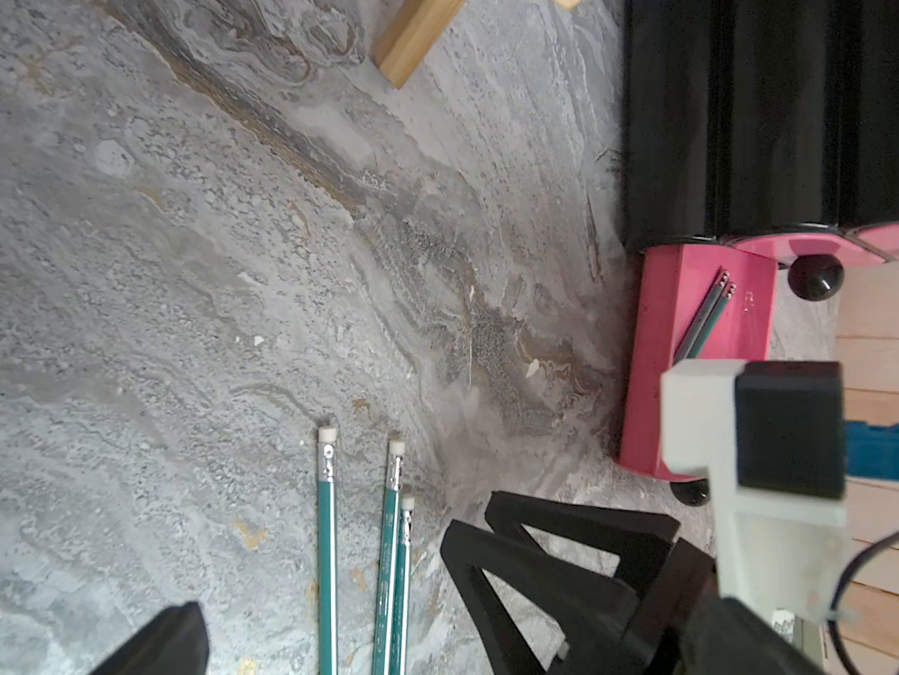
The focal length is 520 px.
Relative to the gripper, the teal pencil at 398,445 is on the left.
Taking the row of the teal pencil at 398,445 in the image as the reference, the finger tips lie below it.
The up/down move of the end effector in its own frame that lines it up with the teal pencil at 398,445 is 5.8 cm down.
